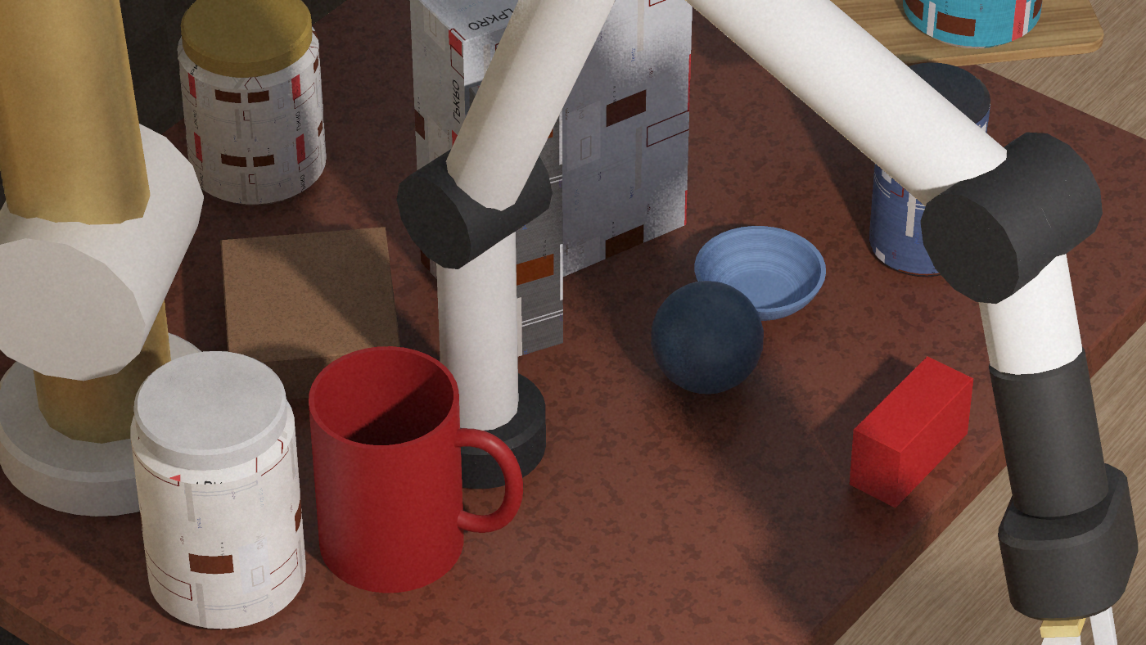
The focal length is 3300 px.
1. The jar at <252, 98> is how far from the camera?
roughly 2.02 meters
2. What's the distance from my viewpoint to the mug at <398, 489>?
roughly 1.79 meters
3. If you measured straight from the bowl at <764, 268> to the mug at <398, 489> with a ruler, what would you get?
roughly 0.35 meters
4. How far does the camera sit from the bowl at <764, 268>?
roughly 2.04 meters
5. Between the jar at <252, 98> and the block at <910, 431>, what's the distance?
roughly 0.46 meters
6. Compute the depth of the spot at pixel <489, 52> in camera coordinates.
roughly 1.89 meters
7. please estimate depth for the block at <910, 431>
roughly 1.87 meters
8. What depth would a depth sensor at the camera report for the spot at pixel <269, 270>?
roughly 1.99 meters
